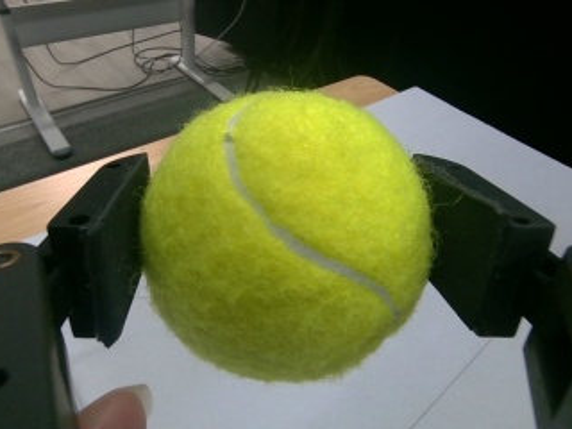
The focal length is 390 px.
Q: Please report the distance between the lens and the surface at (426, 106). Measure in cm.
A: It's roughly 59.9 cm from the lens.
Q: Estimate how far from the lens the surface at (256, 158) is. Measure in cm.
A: 7.6 cm or so.
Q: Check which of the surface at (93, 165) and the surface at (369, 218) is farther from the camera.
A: The surface at (93, 165) is further.
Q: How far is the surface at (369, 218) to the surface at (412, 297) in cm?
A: That's roughly 2.3 cm.
